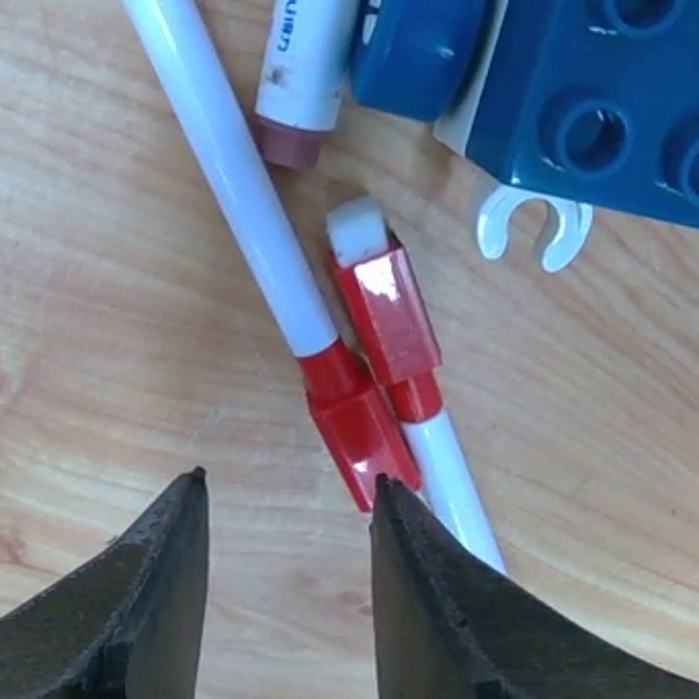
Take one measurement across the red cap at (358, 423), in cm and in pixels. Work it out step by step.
Physical size ≈ 1.4 cm
Edges: (323, 441), (388, 409)
Size in the image = √((388 - 323)² + (441 - 409)²) = 72 px
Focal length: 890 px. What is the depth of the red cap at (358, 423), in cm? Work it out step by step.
Depth = focal length · physical size / size in the image = 890 · 1.4 / 72 = 17.3 cm
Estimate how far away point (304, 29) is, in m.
0.131
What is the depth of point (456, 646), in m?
0.080
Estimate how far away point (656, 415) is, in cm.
17.8
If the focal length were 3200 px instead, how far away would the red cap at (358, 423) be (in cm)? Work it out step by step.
Depth = focal length · physical size / size in the image = 3200 · 1.4 / 72 = 62.2 cm
